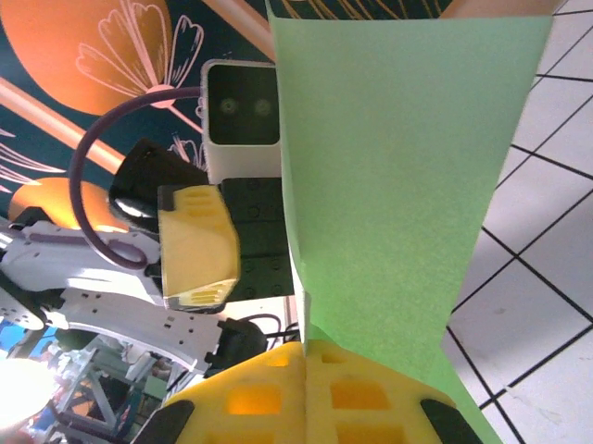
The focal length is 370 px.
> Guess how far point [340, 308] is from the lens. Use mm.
117 millimeters.
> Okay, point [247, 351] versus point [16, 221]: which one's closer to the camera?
Point [16, 221].
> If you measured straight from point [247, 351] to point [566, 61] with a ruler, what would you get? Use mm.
560 millimeters.
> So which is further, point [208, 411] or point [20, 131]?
Point [20, 131].
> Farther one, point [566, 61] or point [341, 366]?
Point [566, 61].
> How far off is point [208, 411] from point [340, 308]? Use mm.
63 millimeters.
